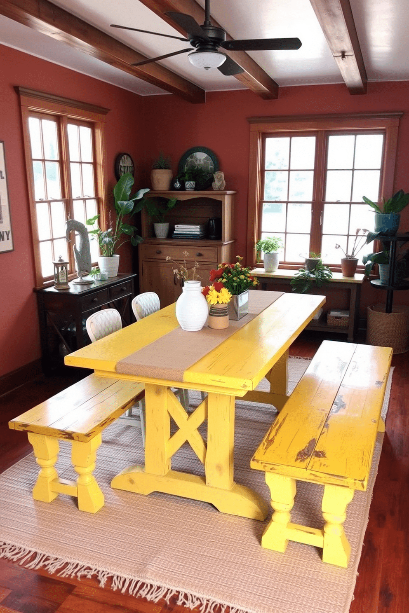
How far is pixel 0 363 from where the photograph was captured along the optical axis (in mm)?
4051

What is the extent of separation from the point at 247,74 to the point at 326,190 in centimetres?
173

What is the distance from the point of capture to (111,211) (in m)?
5.49

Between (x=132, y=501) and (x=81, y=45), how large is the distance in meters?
2.91

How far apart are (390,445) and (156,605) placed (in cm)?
189

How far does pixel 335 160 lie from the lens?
5453 millimetres

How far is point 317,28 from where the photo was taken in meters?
3.51

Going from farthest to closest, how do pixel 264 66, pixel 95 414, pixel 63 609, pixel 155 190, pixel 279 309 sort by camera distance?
pixel 155 190 → pixel 264 66 → pixel 279 309 → pixel 95 414 → pixel 63 609

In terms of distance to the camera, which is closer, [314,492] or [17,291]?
[314,492]

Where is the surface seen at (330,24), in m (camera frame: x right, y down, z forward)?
(0.72, -1.61, 2.96)

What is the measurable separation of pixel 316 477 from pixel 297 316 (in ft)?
4.48

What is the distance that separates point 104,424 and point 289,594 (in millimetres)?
1128

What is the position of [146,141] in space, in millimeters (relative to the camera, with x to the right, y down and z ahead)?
(-673, -1904, 6008)

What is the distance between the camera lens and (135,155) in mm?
5844

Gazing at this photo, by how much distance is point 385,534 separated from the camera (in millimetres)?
2490

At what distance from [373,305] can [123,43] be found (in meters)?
3.48

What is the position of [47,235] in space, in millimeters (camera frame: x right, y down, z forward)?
(-1395, -635, 4621)

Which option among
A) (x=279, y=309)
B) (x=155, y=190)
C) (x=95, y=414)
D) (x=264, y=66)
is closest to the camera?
(x=95, y=414)

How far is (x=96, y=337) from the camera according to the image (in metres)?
3.13

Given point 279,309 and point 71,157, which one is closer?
point 279,309

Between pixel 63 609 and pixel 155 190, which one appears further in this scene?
pixel 155 190

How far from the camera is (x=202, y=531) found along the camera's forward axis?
2.48 m

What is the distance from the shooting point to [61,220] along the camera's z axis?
4.79 meters
